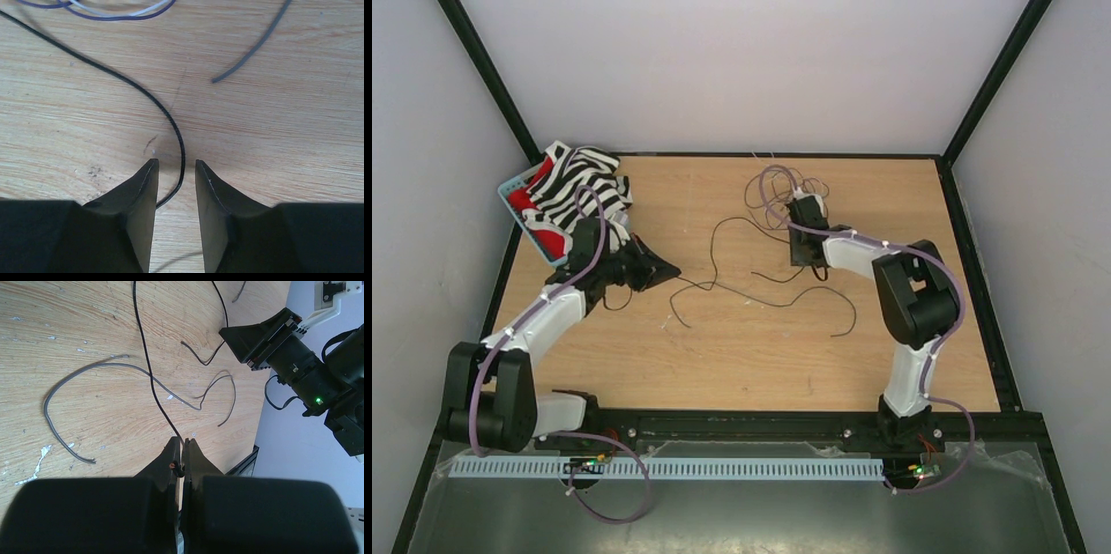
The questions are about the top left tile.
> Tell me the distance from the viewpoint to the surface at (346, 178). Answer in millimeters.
166 millimeters
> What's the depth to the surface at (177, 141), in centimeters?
15 centimeters
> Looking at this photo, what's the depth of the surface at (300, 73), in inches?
6 inches
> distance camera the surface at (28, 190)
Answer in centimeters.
15 centimeters
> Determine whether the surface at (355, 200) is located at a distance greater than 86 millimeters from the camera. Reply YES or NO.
YES
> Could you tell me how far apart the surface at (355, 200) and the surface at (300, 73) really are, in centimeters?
11 centimeters
